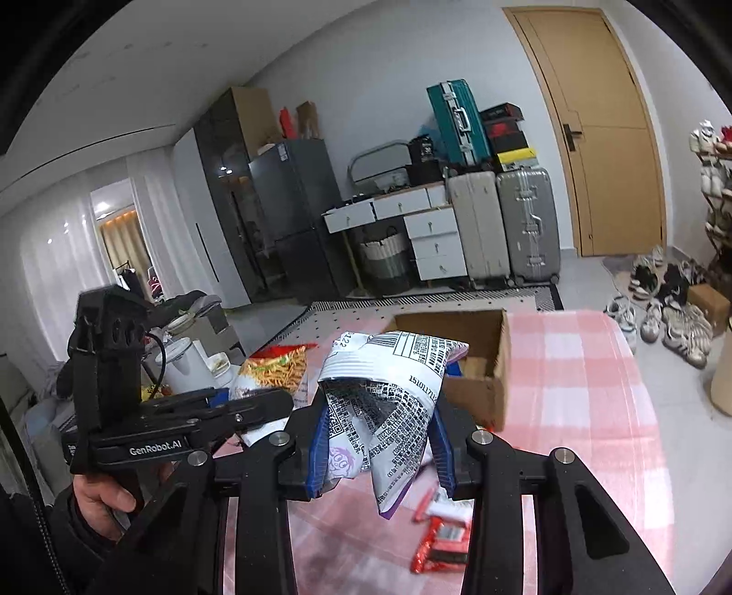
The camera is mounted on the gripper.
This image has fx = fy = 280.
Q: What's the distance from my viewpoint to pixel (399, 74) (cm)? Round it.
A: 193cm
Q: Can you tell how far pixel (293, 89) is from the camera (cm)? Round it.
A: 234cm
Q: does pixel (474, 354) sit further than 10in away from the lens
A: yes
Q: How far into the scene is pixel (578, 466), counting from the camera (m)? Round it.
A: 0.06m
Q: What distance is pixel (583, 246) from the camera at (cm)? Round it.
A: 208cm
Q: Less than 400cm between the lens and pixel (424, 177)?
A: yes
